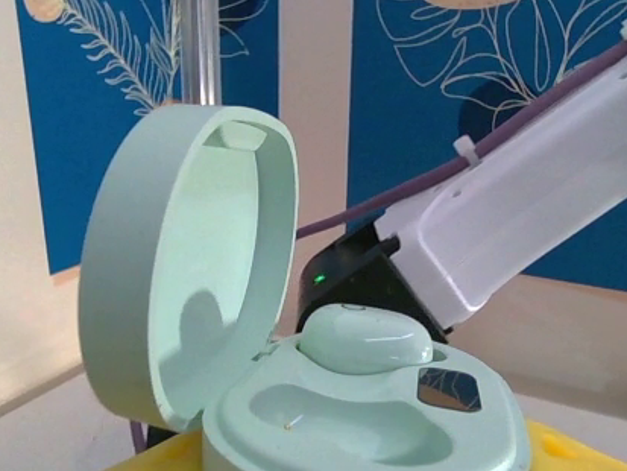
Q1. Of point (495, 47) and point (463, 234), is the latter farther from the camera?
A1. no

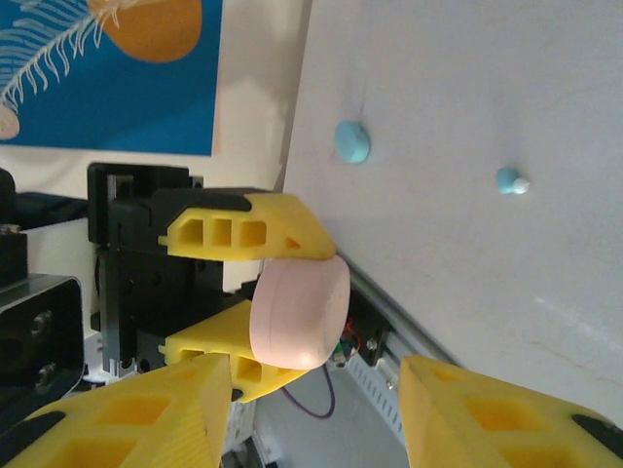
Q2. Of point (196, 105) and point (411, 214), is the latter farther from the camera?
A2. no

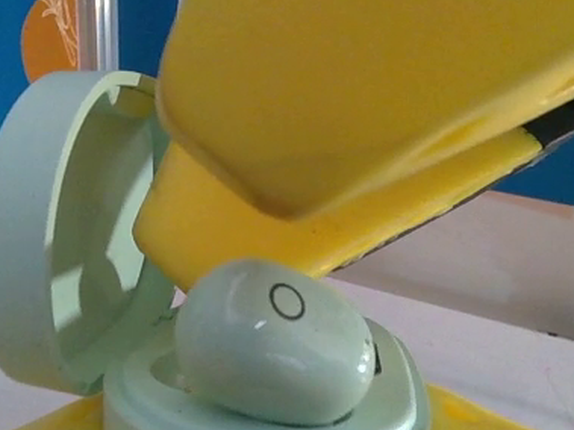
Q3. Of point (483, 232) and point (311, 415), is the latter farther from the camera?
A3. no

